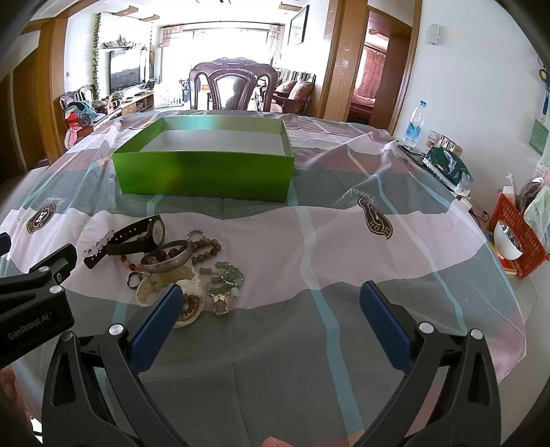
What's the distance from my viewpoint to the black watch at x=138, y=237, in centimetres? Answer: approximately 19 centimetres
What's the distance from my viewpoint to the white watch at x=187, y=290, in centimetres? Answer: approximately 15 centimetres
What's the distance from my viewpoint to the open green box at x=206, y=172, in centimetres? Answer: approximately 27 centimetres
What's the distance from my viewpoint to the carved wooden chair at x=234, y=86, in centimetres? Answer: approximately 89 centimetres
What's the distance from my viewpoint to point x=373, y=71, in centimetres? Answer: approximately 368 centimetres
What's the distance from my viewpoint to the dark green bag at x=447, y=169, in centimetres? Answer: approximately 42 centimetres
